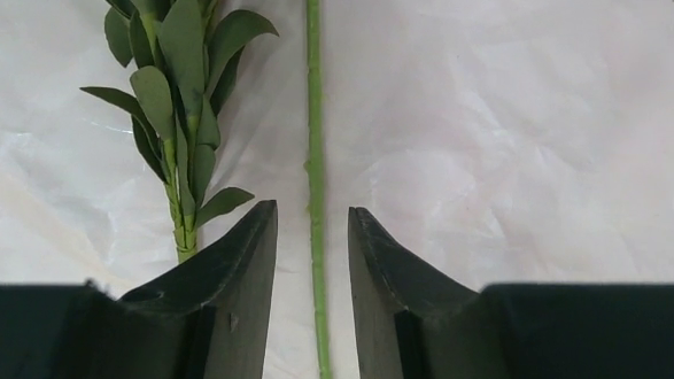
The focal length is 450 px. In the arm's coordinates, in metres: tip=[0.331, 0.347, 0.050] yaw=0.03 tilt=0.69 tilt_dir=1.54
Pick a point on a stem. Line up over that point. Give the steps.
Stem: pixel (315, 163)
Going straight down, the gripper lands at: (307, 194)
Gap right in the picture ≈ 0.002 m
Gap up in the picture ≈ 0.013 m
Picture right, in the arm's axes = (cos(yaw), sin(yaw)) = (cos(0.03), sin(0.03)) = (1.000, 0.030)
Picture up, in the arm's axes = (-sin(yaw), cos(yaw)) = (-0.030, 1.000)
Move = gap right × picture right + gap up × picture up = 0.002 × (1.000, 0.030) + 0.013 × (-0.030, 1.000) = (0.002, 0.013) m
New position = tip + move = (0.331, 0.347) + (0.002, 0.013) = (0.333, 0.360) m
Distance to move = √(0.002² + 0.013²) = 0.013 m
Already lined up (within 0.02 m)? 0.013 < 0.02, so yes
